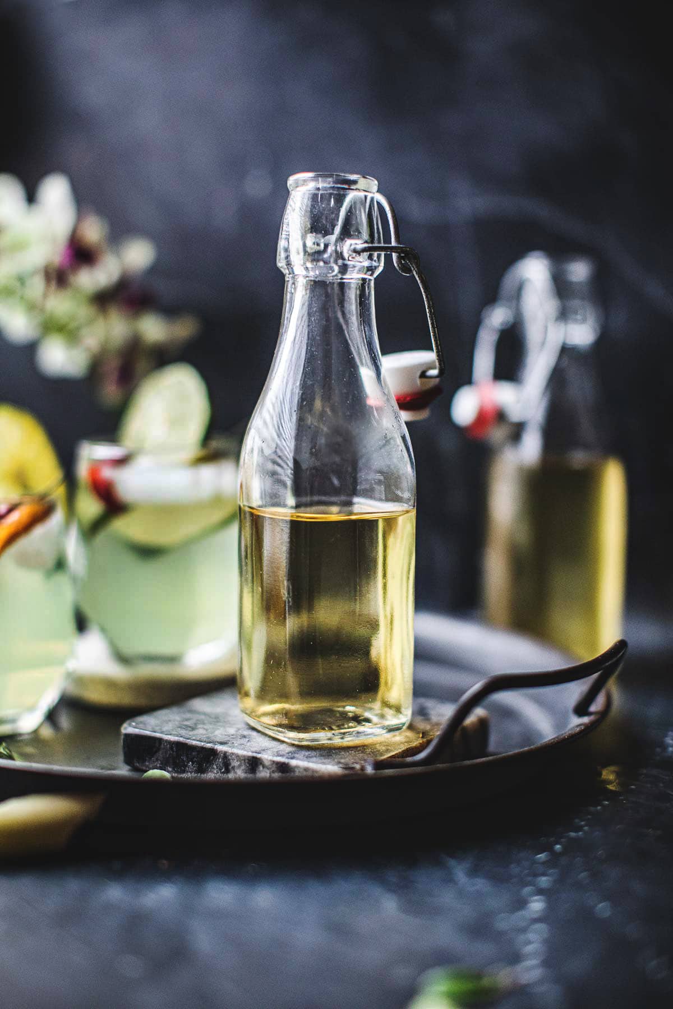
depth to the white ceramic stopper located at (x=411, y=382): 52.1 cm
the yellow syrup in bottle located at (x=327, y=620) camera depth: 49.3 cm
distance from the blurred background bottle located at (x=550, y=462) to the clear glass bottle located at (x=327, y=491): 18.9 cm
